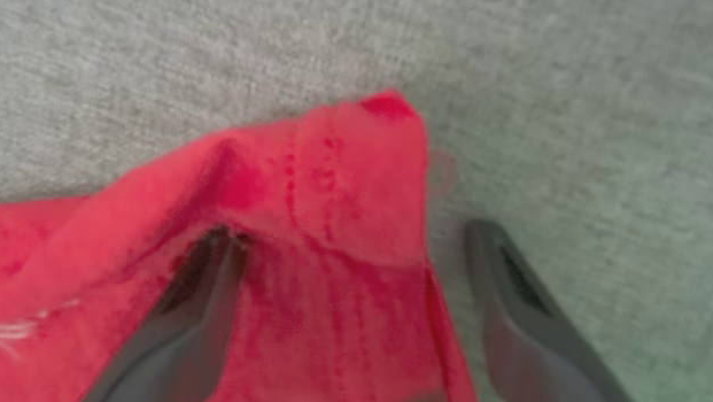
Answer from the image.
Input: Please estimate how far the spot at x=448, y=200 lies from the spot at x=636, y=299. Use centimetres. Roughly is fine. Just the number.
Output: 3
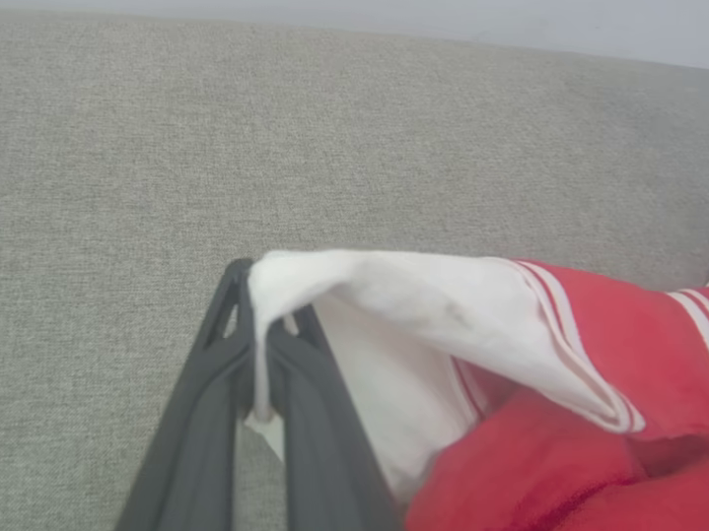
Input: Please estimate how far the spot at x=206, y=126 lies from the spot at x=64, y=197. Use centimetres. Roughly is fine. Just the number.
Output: 9
